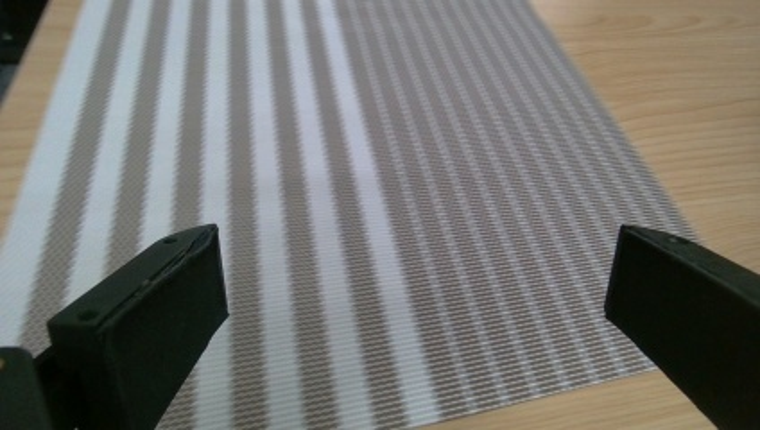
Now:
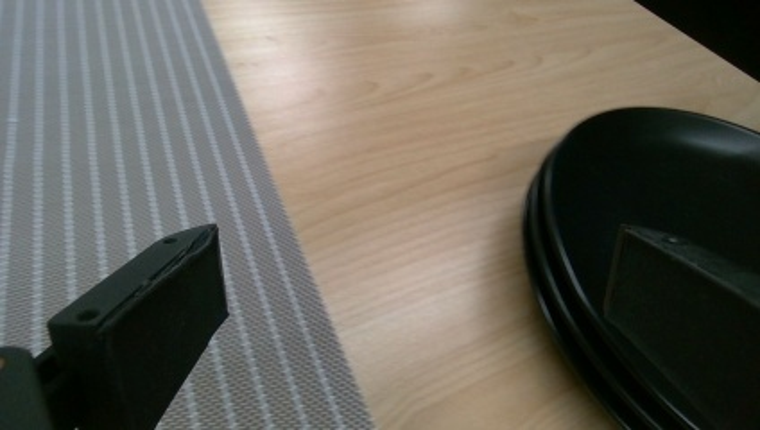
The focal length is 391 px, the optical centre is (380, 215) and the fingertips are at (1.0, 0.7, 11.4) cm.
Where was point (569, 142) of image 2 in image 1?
out of view
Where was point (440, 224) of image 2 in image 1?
[742, 141]
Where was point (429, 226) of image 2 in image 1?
[731, 141]
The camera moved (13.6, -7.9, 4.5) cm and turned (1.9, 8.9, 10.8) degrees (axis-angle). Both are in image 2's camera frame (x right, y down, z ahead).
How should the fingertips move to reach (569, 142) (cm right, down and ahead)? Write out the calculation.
In image 1: out of view, so can't triangulate
Depth ≈ 21.2 cm
Right of the camera = (x - centre x) * depth / focal length = (569 - 380) * 21.2 / 391 = 10.2 cm
Down from the camera = (y - centre y) * depth / focal length = (142 - 215) * 21.2 / 391 = -4.0 cm
From the fingertips = (right, down, depth) - fingertips = (10.2, -4.0, 21.2) - (1.0, 0.7, 11.4) = (9.2, -4.7, 9.8) cm
Between the fingers? no
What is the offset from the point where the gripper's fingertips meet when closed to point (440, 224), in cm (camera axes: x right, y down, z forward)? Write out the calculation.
In image 1: (742, 141)
Lens distortion: small
With the camera's turn undone = (742, 141) rotated by (-1.9, -8.9, -10.8) degrees = (625, 109)
Shift in x = 625 - 440 = 185 px
Pixels from centre = 625 - 380 = 245 px
Depth = (focal length * move right - pixels from centre * move ahead) / shift = (391 * 13.6 - 245 * 4.5) / 185 = (5317.6 - 1102.5) / 185 = 4215.1 / 185 = 22.8 cm
Right of the camera = (x - centre x) * depth / focal length = (440 - 380) * 22.8 / 391 = 3.5 cm
Down from the camera = (y - centre y) * depth / focal length = (224 - 215) * 22.8 / 391 = 0.5 cm
From the fingertips = (right, down, depth) - fingertips = (3.5, 0.5, 22.8) - (1.0, 0.7, 11.4) = (2.5, -0.2, 11.4) cm
Between the fingers? no
